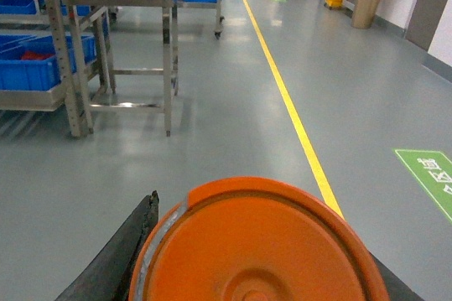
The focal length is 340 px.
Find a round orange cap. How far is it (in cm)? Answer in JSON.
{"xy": [259, 254], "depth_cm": 6.3}
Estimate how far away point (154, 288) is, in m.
0.061
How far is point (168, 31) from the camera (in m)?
1.694
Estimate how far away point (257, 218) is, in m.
0.065
